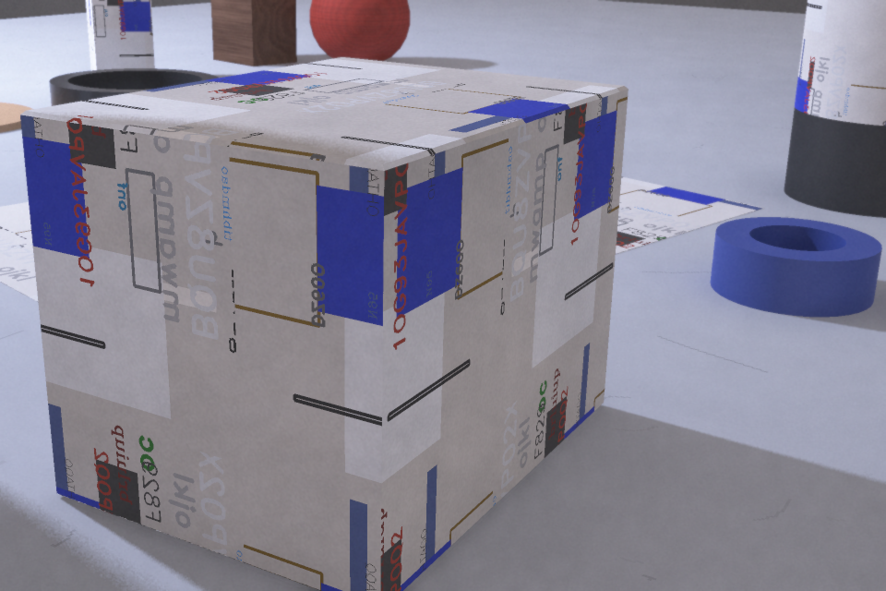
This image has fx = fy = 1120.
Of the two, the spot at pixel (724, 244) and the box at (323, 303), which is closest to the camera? The box at (323, 303), by the look of it.
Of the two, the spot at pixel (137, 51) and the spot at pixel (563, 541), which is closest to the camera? The spot at pixel (563, 541), by the look of it.
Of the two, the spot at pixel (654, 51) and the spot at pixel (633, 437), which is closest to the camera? The spot at pixel (633, 437), by the look of it.
